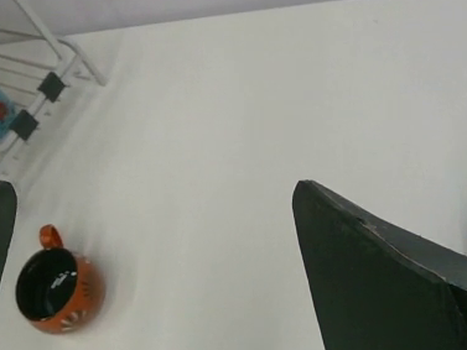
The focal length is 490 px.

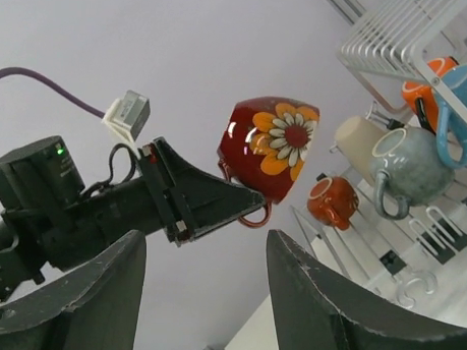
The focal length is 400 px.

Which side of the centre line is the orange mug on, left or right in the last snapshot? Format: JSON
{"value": "right"}
